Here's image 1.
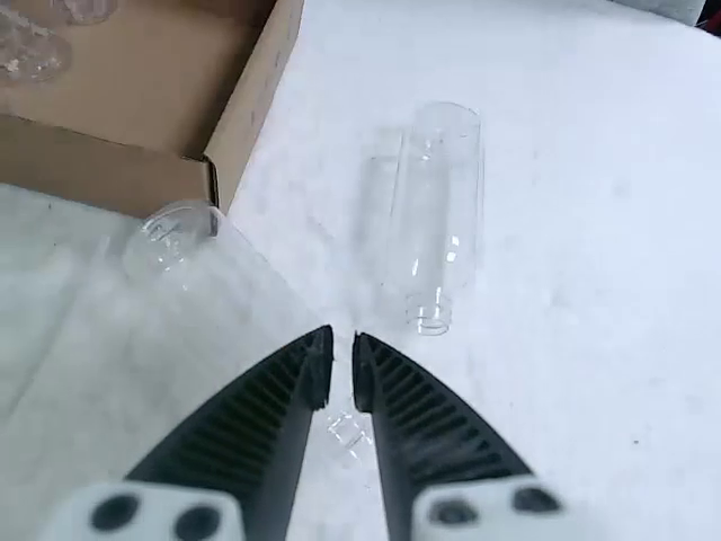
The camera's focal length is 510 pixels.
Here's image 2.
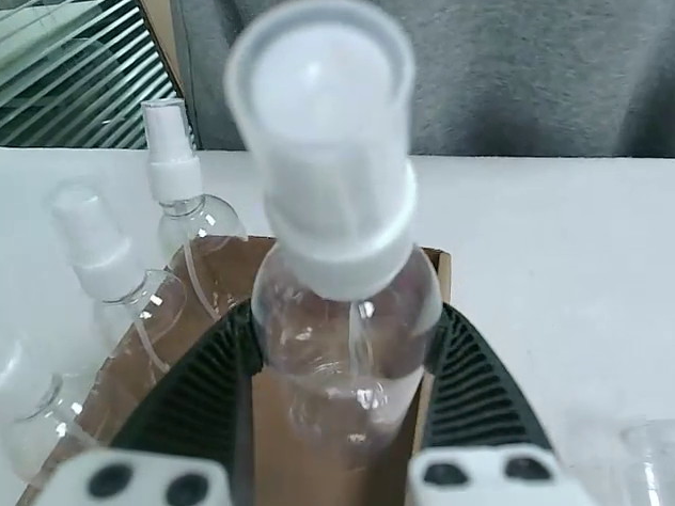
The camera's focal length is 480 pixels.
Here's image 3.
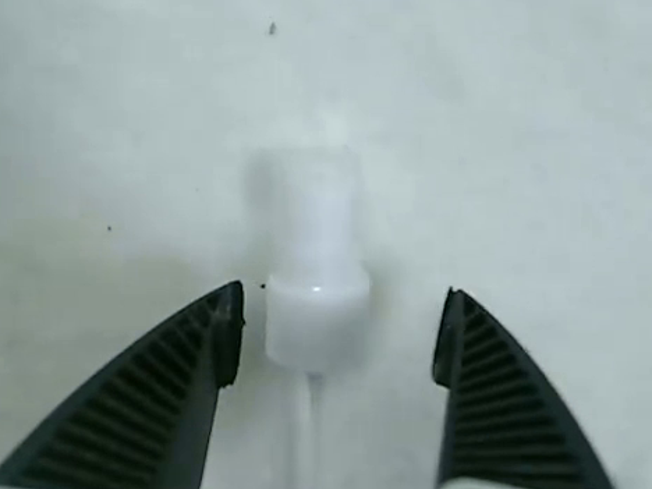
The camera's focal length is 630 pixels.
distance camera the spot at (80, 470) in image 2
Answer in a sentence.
I'd estimate 0.073 m.
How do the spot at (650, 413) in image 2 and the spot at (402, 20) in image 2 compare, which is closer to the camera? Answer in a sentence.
The spot at (650, 413) in image 2 is in front.
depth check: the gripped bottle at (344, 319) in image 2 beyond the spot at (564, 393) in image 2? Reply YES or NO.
NO
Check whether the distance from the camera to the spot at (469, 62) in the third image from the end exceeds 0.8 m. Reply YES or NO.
NO
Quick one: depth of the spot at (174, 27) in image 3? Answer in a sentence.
The spot at (174, 27) in image 3 sits about 0.128 m away.
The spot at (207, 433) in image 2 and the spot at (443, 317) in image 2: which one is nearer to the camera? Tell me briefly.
The spot at (207, 433) in image 2, I think.
